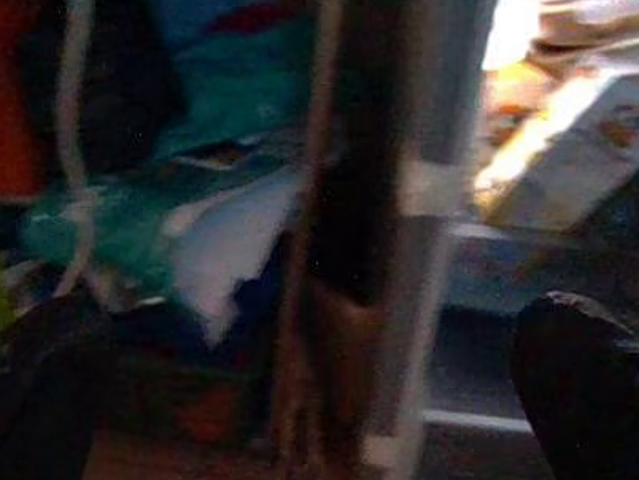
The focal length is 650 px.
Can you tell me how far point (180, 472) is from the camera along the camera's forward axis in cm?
88.6

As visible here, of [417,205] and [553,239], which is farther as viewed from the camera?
[553,239]

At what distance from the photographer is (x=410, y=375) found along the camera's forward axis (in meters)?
0.505

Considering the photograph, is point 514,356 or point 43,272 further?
point 43,272

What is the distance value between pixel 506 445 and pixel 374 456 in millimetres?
114

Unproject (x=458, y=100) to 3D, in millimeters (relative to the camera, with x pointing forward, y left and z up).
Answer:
(366, -75, 75)

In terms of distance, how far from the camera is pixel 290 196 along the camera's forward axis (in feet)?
2.086

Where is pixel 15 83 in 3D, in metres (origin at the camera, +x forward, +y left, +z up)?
(0.563, 0.266, 0.137)

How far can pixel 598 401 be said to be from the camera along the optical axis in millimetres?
78

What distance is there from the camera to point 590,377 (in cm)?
8.0

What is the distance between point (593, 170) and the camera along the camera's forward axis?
539 mm

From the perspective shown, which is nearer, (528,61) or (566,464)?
(566,464)

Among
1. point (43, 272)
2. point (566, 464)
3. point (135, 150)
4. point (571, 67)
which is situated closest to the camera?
point (566, 464)

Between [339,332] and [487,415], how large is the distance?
0.304m

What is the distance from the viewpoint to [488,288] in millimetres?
611

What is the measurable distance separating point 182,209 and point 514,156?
291mm

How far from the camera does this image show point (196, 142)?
0.657m

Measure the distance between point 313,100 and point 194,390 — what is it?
0.414 meters

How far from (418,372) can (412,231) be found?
0.460 ft

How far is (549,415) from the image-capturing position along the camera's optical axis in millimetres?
91

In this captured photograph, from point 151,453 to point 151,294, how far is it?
1.349ft

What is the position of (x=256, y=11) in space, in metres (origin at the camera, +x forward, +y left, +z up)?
(0.811, 0.077, 0.278)

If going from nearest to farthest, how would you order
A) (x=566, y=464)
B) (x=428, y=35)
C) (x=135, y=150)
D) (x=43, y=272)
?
(x=566, y=464) < (x=428, y=35) < (x=135, y=150) < (x=43, y=272)
